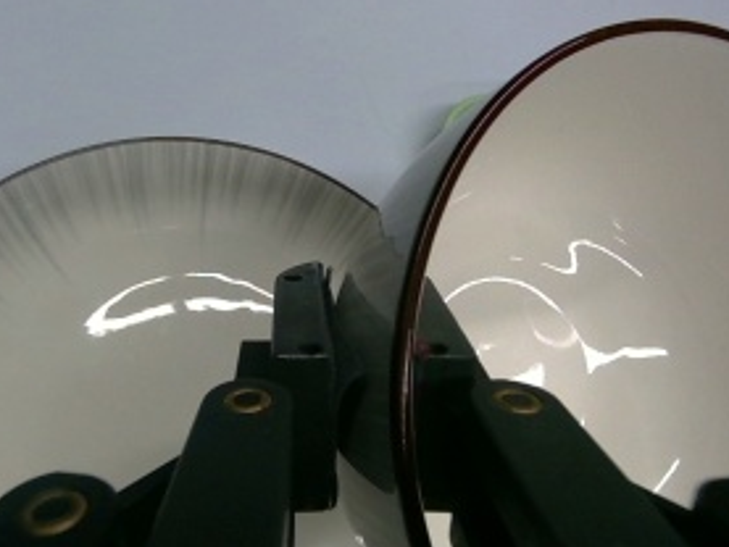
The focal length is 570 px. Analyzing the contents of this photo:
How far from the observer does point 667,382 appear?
0.197 metres

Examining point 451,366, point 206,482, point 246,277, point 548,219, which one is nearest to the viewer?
point 206,482

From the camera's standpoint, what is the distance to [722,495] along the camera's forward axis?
68 mm

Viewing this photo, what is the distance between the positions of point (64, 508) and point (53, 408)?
0.184m

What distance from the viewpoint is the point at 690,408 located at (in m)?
0.195

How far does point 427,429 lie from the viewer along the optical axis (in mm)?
82

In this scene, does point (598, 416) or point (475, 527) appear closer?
point (475, 527)

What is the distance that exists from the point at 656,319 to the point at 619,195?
44 mm

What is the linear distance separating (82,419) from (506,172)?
18.5 cm

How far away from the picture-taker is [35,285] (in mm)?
214

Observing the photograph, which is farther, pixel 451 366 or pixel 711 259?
pixel 711 259

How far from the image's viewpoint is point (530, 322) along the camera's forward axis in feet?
0.625

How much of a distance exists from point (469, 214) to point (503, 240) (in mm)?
17

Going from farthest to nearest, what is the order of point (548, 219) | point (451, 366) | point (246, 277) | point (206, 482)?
1. point (246, 277)
2. point (548, 219)
3. point (451, 366)
4. point (206, 482)

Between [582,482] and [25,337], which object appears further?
[25,337]

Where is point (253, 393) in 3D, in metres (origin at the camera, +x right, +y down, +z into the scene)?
(-0.015, 0.016, 0.076)

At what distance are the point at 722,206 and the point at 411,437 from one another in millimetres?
151

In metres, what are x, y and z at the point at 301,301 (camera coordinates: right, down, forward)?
(-0.012, 0.005, 0.107)

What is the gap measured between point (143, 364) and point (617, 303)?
0.182m

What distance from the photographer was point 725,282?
19.2 cm

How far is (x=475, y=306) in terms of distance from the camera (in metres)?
0.184

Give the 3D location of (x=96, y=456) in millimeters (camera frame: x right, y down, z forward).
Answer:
(-109, 74, 219)

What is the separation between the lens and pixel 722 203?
18.5cm
